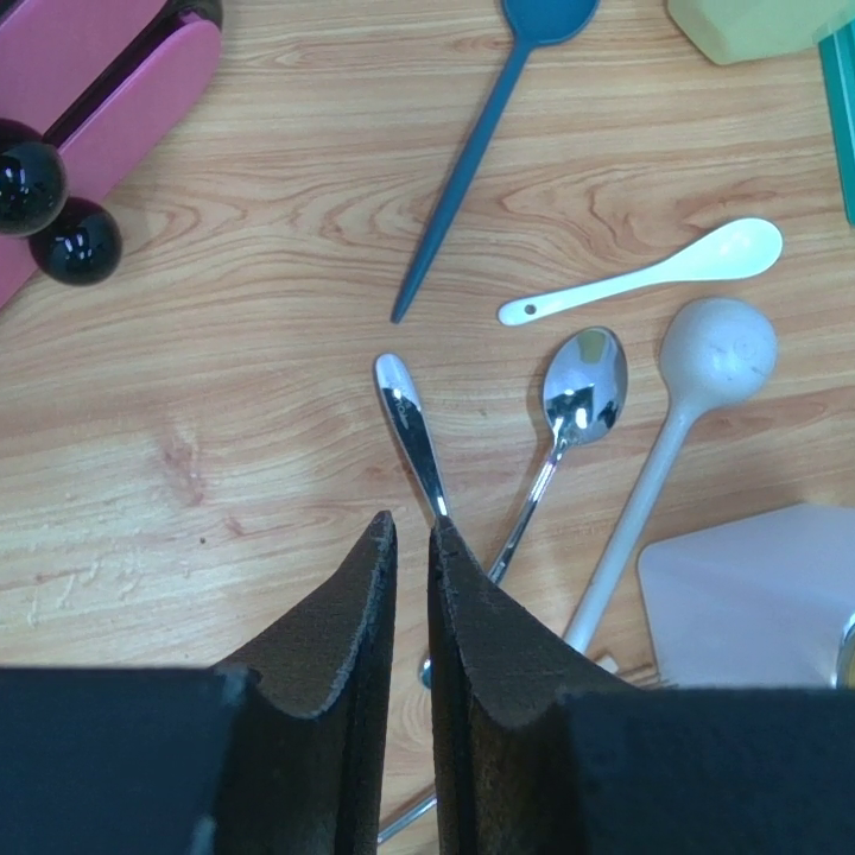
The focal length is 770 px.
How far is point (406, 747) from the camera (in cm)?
32.2
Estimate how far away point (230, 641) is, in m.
0.310
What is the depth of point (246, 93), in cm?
31.1
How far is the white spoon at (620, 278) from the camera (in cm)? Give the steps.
Real span ≈ 13.1 cm
Edges: (500, 309), (781, 239)
Span in pixels = √((781 - 500)² + (309 - 239)²) = 290 px
Depth = focal length × real span / span in pixels = 770 × 13.1 / 290 = 34.8 cm
